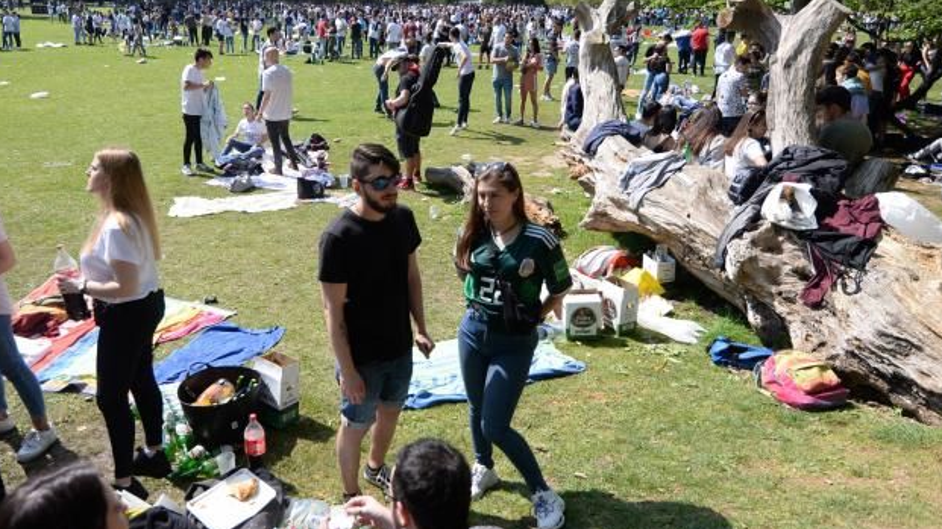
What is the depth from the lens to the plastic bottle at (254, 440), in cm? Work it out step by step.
Edge pixels: (254, 413), (254, 467)
True size across the view ≈ 34.8 cm
Size in the image = 467 − 413 = 54 px
Focal length ≈ 750 px
Distance from the camera = focal length × true size ÷ size in the image = 750 × 34.8 ÷ 54 = 483.3 cm
